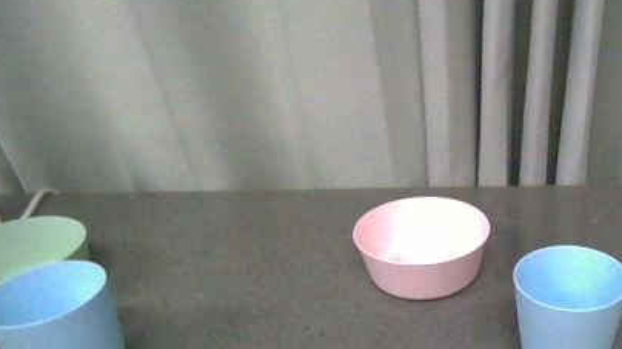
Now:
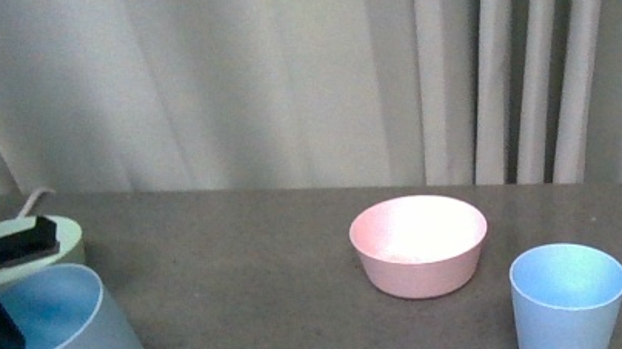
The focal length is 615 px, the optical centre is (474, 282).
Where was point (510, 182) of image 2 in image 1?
[513, 184]
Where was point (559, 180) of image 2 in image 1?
[562, 182]
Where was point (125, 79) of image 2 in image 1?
[129, 80]
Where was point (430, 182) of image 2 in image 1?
[433, 183]
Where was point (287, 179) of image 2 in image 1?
[290, 180]
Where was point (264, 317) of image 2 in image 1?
[267, 318]
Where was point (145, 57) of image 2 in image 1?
[149, 58]
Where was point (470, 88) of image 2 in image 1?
[473, 90]
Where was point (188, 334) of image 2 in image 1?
[192, 334]
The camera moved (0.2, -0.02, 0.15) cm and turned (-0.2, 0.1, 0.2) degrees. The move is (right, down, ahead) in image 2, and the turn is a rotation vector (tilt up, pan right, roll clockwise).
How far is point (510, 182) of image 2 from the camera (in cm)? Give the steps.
In image 1: (513, 184)
Lens distortion: small
Without the rotation = (513, 184) rotated by (0.2, -0.1, -0.2) degrees = (512, 182)
Disparity in x = 512 - 510 = 2 px, too small to triangulate
Depth ≈ 72.8 cm
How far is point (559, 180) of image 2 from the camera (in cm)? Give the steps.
In image 1: (562, 182)
Lens distortion: small
Without the rotation = (562, 182) rotated by (0.2, -0.1, -0.2) degrees = (561, 180)
Disparity in x = 561 - 559 = 2 px, too small to triangulate
Depth ≈ 71.8 cm
